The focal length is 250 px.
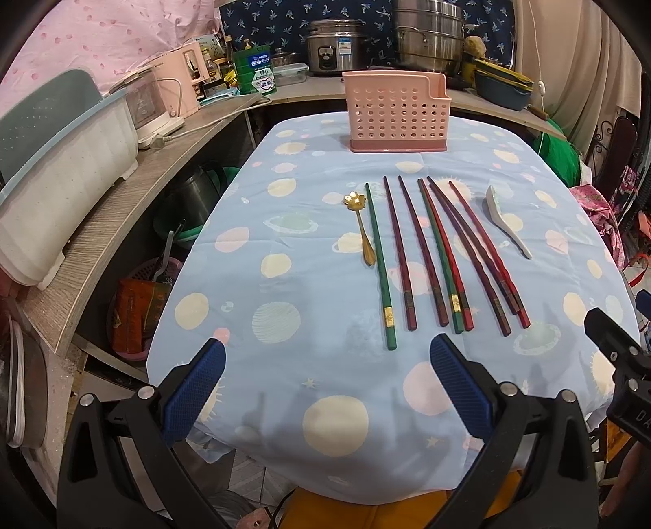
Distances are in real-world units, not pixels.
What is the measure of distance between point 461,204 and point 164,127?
67.5 cm

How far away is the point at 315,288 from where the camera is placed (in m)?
0.25

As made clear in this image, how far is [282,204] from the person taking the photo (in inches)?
13.36

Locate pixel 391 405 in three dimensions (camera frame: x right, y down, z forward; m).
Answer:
(0.052, 0.112, 0.171)

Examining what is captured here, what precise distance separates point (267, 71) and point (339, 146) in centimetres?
47.5

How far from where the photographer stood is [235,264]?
281 millimetres

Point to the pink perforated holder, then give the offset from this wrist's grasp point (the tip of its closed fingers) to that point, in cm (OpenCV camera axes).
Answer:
(397,112), offset (11.9, -28.6, 21.7)

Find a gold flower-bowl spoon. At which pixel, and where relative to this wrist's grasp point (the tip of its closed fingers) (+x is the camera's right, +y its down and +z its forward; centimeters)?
[359, 221], offset (4.1, -8.7, 17.1)

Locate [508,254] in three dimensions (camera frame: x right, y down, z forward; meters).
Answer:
(0.220, -0.011, 0.242)

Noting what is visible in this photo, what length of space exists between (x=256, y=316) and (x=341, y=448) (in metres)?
0.14

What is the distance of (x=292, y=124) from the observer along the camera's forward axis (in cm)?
55.5

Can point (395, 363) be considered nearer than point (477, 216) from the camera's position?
Yes

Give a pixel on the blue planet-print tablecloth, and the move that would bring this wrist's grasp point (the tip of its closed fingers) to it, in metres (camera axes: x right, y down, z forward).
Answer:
[285, 366], offset (-0.035, 0.054, 0.071)

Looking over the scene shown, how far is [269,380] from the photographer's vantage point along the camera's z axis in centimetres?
19.5

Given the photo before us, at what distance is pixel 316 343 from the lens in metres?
0.21

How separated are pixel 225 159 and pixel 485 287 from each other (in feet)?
2.76

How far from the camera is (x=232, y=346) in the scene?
0.713 feet

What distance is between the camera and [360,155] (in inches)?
16.01

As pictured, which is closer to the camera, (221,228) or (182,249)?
(221,228)

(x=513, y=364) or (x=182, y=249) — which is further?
(x=182, y=249)
